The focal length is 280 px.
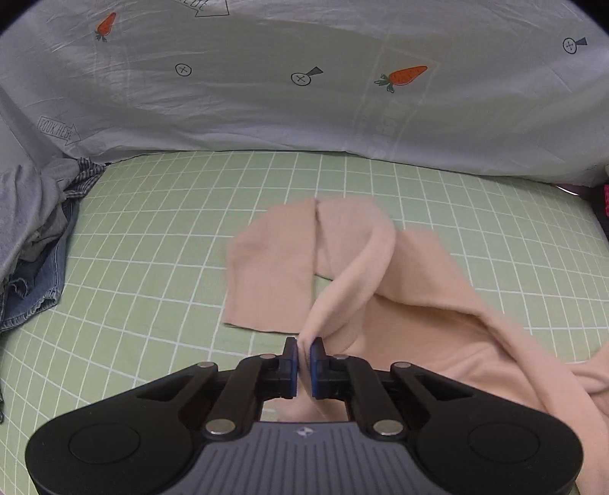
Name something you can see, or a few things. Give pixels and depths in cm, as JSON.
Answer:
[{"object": "peach-coloured garment", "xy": [274, 274], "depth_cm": 28.5}, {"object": "green checked bed sheet", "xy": [152, 236], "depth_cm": 34.4}]

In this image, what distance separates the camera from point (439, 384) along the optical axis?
0.261 ft

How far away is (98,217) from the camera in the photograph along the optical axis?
38.3cm

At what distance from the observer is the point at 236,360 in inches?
9.86

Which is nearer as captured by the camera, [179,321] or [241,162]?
[179,321]

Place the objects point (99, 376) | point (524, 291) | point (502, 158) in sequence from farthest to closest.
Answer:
1. point (502, 158)
2. point (524, 291)
3. point (99, 376)

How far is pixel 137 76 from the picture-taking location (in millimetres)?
328

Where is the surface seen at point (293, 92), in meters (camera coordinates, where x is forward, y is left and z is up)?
(0.351, 0.016, 0.268)

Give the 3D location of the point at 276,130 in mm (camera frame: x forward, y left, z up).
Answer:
(414, 45, 235)

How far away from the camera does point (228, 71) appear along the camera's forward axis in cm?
32.7

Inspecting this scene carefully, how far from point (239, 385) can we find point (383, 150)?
0.424m

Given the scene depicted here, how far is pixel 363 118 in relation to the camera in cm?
37.0

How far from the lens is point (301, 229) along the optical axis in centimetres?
31.3

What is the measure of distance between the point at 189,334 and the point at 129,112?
439 mm

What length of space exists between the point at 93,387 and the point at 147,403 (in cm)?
26.8

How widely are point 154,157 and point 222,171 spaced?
18.9 cm

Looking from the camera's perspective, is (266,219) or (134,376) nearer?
(134,376)

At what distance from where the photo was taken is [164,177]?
42.2cm
